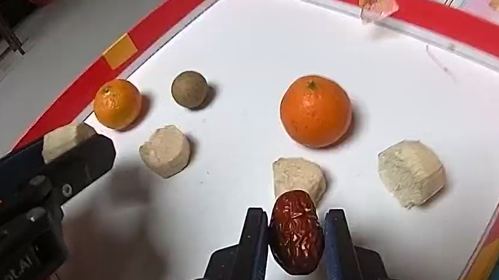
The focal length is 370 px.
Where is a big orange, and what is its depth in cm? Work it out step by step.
Pixel: (314, 105)
Opposite edges: (285, 91), (346, 132)
Span in pixels = √((346 − 285)² + (132 − 91)²) = 73 px
Actual span ≈ 3.3 cm
Depth = focal length × actual span ÷ span in pixels = 370 × 3.3 ÷ 73 = 16.7 cm
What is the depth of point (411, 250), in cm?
13.4
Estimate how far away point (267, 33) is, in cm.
24.0
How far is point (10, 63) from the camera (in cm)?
234.4
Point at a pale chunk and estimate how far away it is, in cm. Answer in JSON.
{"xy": [410, 169], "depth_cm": 13.4}
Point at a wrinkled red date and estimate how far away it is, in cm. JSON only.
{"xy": [294, 235], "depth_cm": 11.4}
